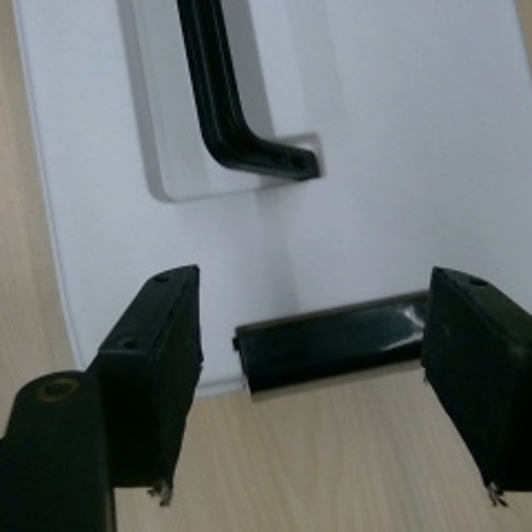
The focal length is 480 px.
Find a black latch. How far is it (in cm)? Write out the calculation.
Position in the image: (333, 342)
Edges: (329, 310), (342, 375)
Size in the image = sqrt((342 - 329)**2 + (375 - 310)**2) = 66 px
True size ~ 2.3 cm
Distance = focal length * true size / size in the image = 480 * 2.3 / 66 = 16.7 cm
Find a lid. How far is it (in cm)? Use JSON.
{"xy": [417, 145], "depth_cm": 16.9}
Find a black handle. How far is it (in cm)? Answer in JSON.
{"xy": [224, 91], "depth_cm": 13.2}
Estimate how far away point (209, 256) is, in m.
0.161
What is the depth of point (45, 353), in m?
0.292
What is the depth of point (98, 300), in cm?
15.9
